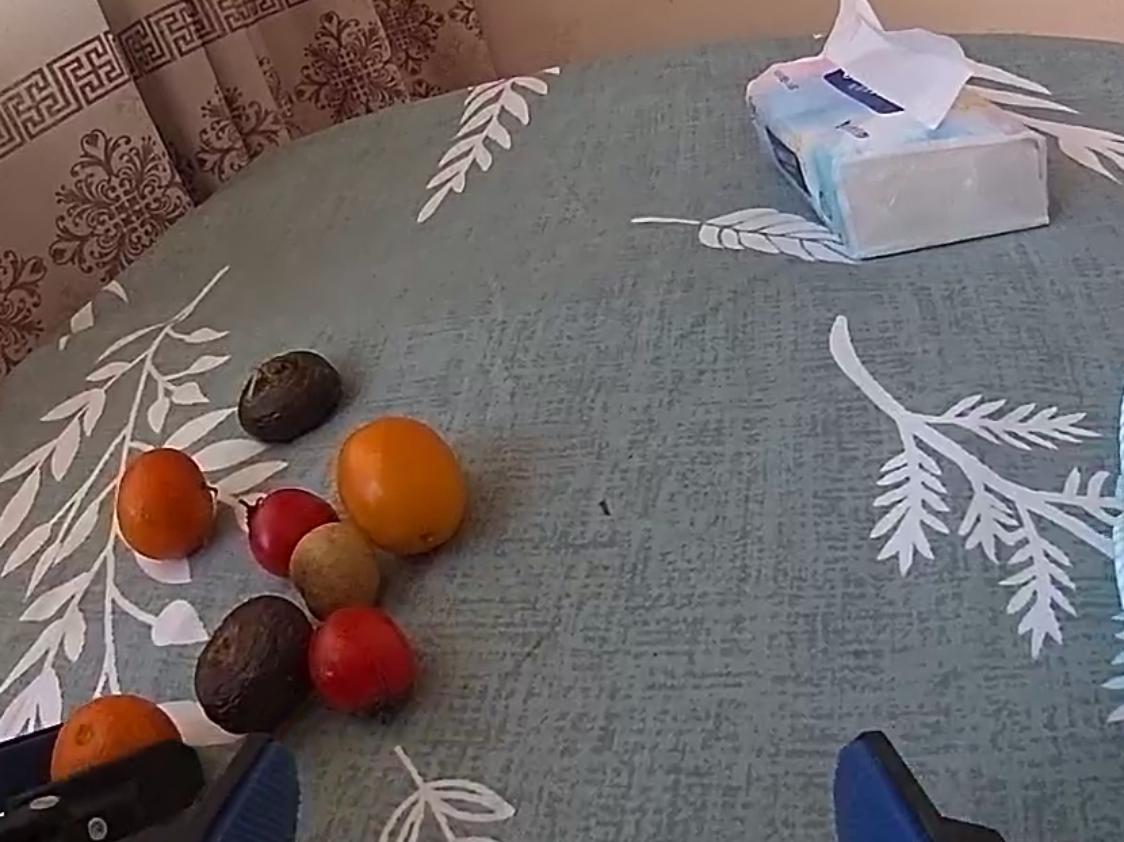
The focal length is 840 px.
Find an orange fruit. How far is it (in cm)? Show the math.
Position in the image: (398, 481)
Edge pixels: (383, 419), (417, 552)
Span in pixels = sqrt((417 - 383)^2 + (552 - 419)^2) = 137 px
Actual span: about 4.0 cm
Depth = focal length * actual span / span in pixels = 840 * 4.0 / 137 = 24.5 cm
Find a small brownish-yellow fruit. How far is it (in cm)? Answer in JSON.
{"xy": [331, 566], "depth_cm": 22.1}
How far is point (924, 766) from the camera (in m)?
0.16
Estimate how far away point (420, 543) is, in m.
0.23
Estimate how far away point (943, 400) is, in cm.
22.6
